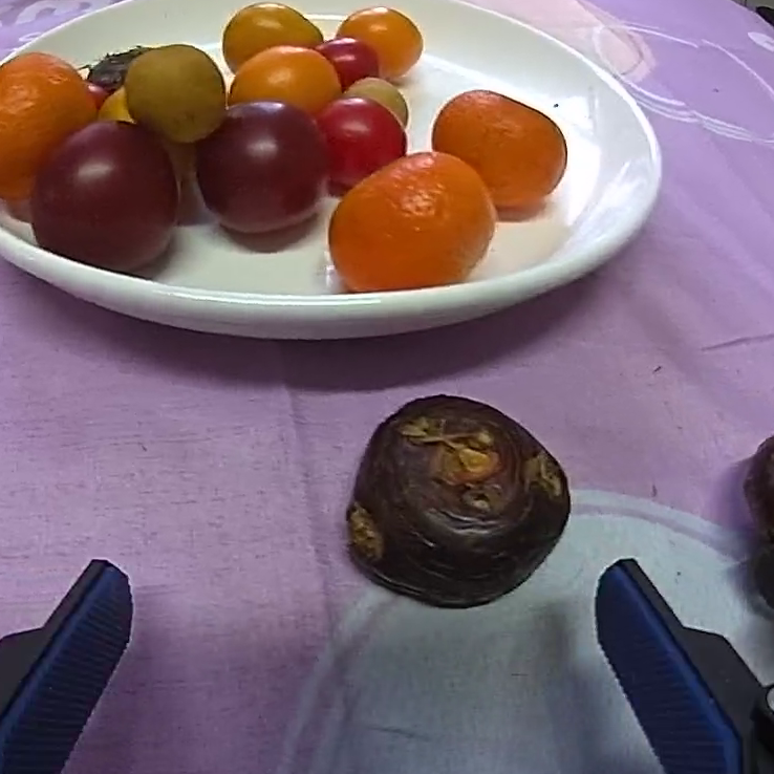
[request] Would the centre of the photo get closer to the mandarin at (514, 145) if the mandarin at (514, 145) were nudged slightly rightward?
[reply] no
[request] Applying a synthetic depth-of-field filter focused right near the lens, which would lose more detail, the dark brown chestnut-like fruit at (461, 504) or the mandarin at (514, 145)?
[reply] the mandarin
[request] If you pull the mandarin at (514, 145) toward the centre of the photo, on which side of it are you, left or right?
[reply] left
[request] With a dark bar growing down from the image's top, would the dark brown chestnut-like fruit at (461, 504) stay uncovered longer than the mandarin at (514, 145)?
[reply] yes
